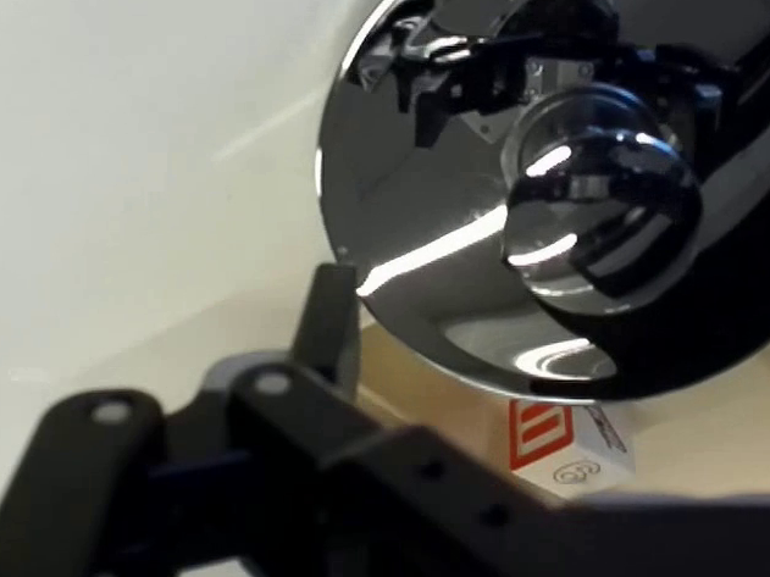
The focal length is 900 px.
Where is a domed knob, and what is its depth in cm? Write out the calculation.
Pixel: (602, 187)
Edge pixels: (601, 315), (605, 87)
Size in pixels = sqrt((605 - 601)**2 + (315 - 87)**2) = 228 px
Real size ~ 5.4 cm
Depth = focal length * real size / size in pixels = 900 * 5.4 / 228 = 21.3 cm
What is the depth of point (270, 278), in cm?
28.5
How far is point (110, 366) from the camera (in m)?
0.319
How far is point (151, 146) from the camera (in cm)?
25.0
